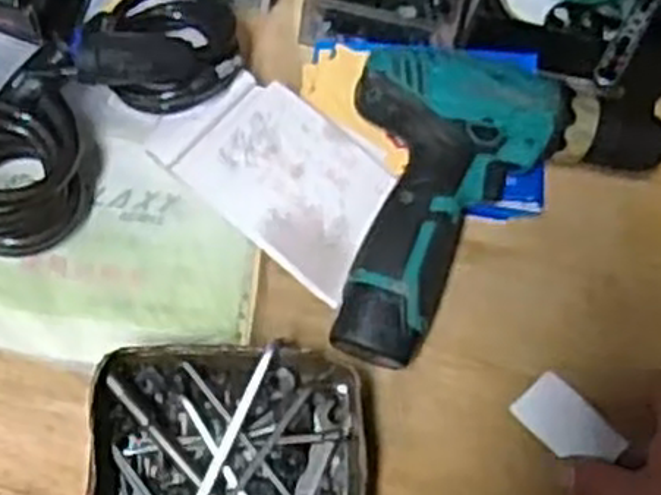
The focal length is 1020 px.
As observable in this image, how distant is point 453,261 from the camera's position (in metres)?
0.674

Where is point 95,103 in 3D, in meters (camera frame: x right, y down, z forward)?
(-0.154, -0.096, 0.665)

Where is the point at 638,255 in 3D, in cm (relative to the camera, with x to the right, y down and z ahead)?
(19.2, 0.5, 68.8)

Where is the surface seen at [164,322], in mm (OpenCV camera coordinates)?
(-102, 46, 623)

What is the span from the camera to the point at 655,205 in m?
0.696

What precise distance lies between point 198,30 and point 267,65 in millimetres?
57

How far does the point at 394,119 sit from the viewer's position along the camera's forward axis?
638 millimetres

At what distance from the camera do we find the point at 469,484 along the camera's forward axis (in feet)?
2.053

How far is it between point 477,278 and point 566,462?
0.408 feet

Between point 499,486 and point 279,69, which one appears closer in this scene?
point 499,486

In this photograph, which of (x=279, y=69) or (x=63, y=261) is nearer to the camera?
(x=63, y=261)

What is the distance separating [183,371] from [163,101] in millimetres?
189

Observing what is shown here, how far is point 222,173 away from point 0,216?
0.141 meters

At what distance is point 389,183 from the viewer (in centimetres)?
64.6

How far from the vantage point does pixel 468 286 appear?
67.1 cm

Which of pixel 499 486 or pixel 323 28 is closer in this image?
pixel 499 486

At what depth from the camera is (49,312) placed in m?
0.614

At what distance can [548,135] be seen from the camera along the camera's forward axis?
0.640 metres

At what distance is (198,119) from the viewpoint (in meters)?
0.659

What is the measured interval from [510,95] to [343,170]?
108 mm

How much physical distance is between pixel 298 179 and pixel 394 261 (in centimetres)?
8.3
